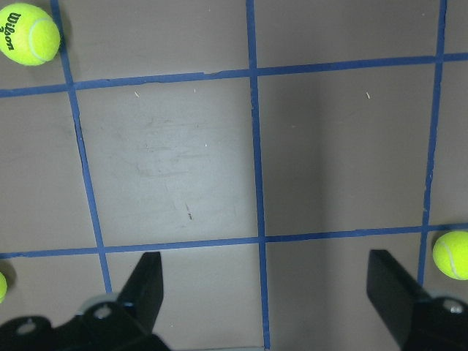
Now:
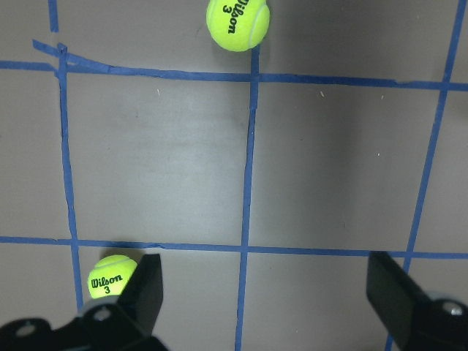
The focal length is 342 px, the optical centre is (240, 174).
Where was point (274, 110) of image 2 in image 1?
[96, 114]
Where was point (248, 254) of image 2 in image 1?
[106, 254]
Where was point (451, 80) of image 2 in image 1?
[258, 66]
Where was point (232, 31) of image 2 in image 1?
[11, 47]
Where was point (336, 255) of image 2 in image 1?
[190, 248]
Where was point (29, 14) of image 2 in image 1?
out of view
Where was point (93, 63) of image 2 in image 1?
out of view
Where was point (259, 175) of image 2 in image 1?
[98, 177]
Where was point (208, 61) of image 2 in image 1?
[24, 77]
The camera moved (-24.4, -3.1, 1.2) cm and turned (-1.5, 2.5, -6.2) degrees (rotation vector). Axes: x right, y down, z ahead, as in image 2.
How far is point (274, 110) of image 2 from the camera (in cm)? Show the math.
In image 1: (96, 114)
Lens distortion: small
Without the rotation = (96, 114) rotated by (1.5, -2.5, 6.2) degrees = (85, 87)
Parallax in x = 85 − 274 = -189 px
Pixels from centre = 85 − 240 = -155 px
Depth = (focal length × move right − pixels from centre × move ahead) ÷ parallax = (342 × (-24.4) − (-155) × 1.2) ÷ (-189) = (-8344.8 − (-186)) ÷ (-189) = -8158.8 ÷ (-189) = 43.2 cm
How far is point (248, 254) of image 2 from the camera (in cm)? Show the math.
In image 1: (106, 254)
Lens distortion: small
Without the rotation = (106, 254) rotated by (1.5, -2.5, 6.2) degrees = (82, 230)
Parallax in x = 82 − 248 = -166 px
Pixels from centre = 82 − 240 = -158 px
Depth = (focal length × move right − pixels from centre × move ahead) ÷ parallax = (342 × (-24.4) − (-158) × 1.2) ÷ (-166) = (-8344.8 − (-189.6)) ÷ (-166) = -8155.2 ÷ (-166) = 49.1 cm
